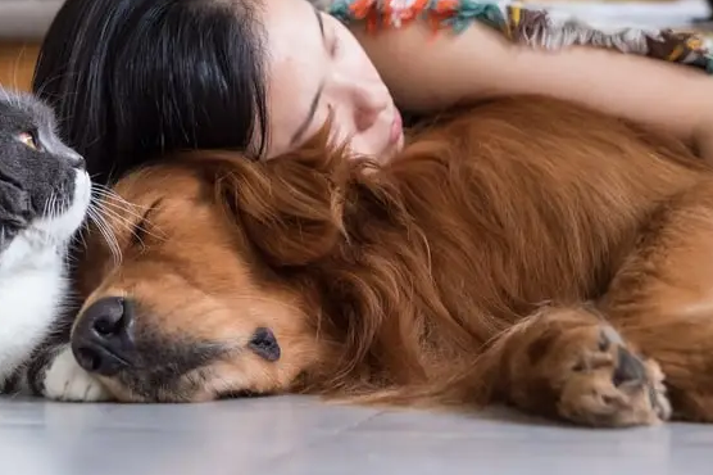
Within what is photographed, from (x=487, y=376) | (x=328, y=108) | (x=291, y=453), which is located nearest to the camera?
(x=291, y=453)

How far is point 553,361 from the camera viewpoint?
40.9 inches

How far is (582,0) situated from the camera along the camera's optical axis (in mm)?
2965

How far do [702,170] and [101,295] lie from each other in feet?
2.05

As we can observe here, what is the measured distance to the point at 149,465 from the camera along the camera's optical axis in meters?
0.87

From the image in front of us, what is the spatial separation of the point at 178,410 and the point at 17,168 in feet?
0.92

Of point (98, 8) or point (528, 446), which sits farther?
point (98, 8)

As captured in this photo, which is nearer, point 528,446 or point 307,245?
point 528,446

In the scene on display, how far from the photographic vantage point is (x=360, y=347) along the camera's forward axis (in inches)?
49.8

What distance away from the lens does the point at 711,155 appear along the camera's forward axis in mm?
1430

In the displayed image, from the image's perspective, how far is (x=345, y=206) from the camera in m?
1.33

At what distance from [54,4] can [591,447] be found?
200 cm

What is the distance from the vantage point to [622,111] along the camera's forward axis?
1459 mm

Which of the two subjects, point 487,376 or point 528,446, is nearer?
point 528,446

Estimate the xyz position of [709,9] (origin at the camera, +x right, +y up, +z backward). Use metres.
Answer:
(0.80, 0.52, -3.00)

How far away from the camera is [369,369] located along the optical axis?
126 cm

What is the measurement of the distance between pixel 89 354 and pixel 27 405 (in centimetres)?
9

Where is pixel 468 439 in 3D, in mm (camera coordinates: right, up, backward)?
(82, -148, -964)

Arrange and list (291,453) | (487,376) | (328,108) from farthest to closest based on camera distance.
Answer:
(328,108)
(487,376)
(291,453)

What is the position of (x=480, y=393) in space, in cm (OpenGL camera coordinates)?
(11, -14, -115)

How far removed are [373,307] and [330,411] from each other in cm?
16

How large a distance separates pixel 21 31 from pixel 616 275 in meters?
1.79

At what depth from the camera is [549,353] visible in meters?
1.04
